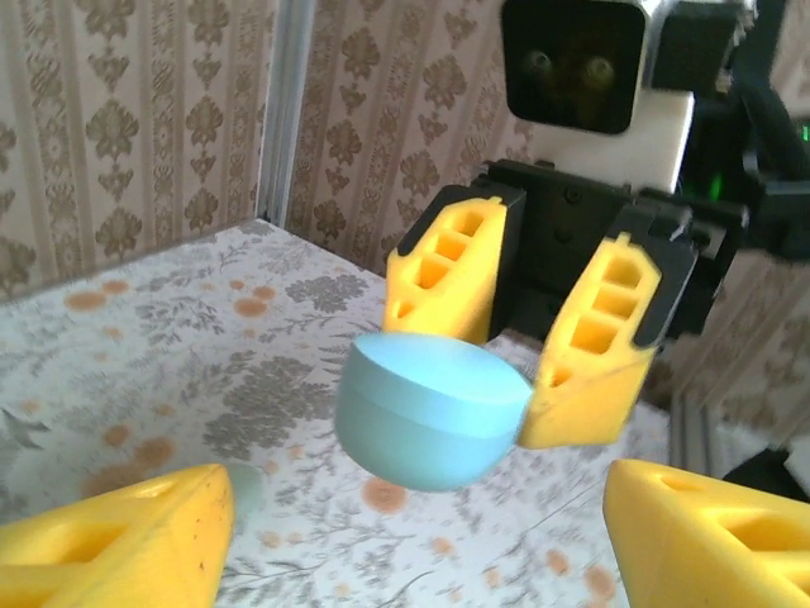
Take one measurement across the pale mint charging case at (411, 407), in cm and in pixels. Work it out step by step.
Real span ≈ 4.0 cm
Edge pixels: (340, 386), (514, 439)
Span in the image = sqrt((514 - 340)^2 + (439 - 386)^2) = 182 px
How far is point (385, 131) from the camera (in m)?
0.758
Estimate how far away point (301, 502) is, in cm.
41.7
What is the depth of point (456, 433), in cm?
9.6
